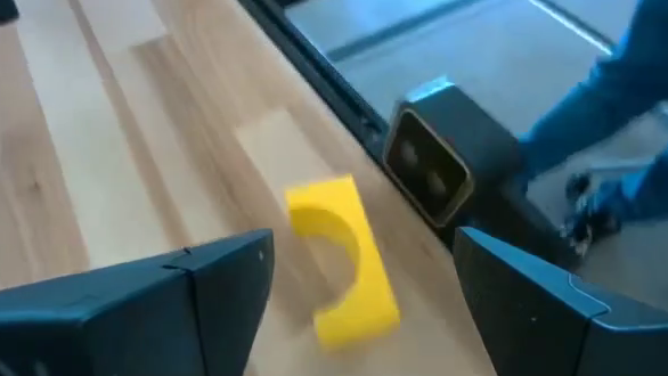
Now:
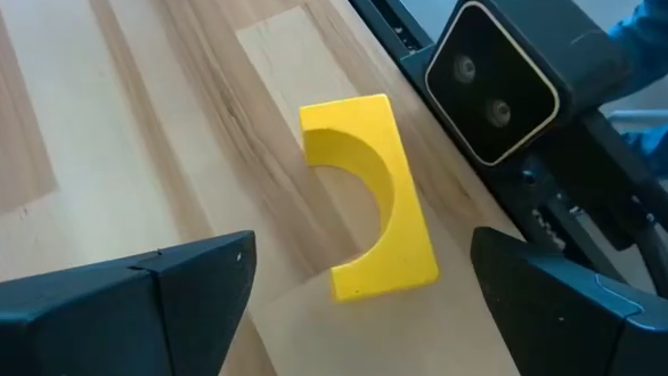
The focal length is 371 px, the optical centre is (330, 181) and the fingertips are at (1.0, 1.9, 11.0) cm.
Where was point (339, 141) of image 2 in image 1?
[317, 215]
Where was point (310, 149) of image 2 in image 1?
[295, 222]
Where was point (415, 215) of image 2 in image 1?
[378, 269]
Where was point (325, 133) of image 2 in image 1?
[306, 210]
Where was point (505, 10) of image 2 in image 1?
[428, 116]
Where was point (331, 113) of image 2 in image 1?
[309, 193]
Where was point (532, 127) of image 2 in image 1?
[461, 197]
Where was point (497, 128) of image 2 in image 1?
[438, 197]
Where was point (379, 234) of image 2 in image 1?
[352, 286]
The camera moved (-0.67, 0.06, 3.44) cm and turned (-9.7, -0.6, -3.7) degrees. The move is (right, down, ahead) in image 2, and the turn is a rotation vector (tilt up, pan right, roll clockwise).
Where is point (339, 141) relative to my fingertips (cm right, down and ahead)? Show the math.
Match in image 1: (317, 215)
Lens distortion: small
Without the rotation = (317, 215) rotated by (9.7, 0.6, 3.7) degrees = (321, 151)
Disparity in x = 321 - 339 = -18 px
Pixels from centre = 321 - 330 = -9 px
Depth = (focal length * move right - pixels from centre * move ahead) / disparity = (371 * (-0.67) - (-9) * 3.44) / (-18) = (-248.57 - (-30.96)) / (-18) = -217.61 / (-18) = 12.1 cm
Right of the camera = (x - centre x) * depth / focal length = (339 - 330) * 12.1 / 371 = 0.3 cm
Down from the camera = (y - centre y) * depth / focal length = (141 - 181) * 12.1 / 371 = -1.3 cm
Offset = (right, down, depth) - fingertips = (0.3, -1.3, 12.1) - (1.0, 1.9, 11.0) = (-0.7, -3.2, 1.1) cm
Between the fingers? no
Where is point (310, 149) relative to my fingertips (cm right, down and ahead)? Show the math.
Match in image 1: (295, 222)
Lens distortion: small, but the point shifts too little to triangulate reliably
Estimated depth ~ 13.1 cm
Right of the camera = (x - centre x) * depth / focal length = (310 - 330) * 13.1 / 371 = -0.7 cm
Down from the camera = (y - centre y) * depth / focal length = (149 - 181) * 13.1 / 371 = -1.1 cm
Offset = (right, down, depth) - fingertips = (-0.7, -1.1, 13.1) - (1.0, 1.9, 11.0) = (-1.7, -3.0, 2.1) cm
Between the fingers? no
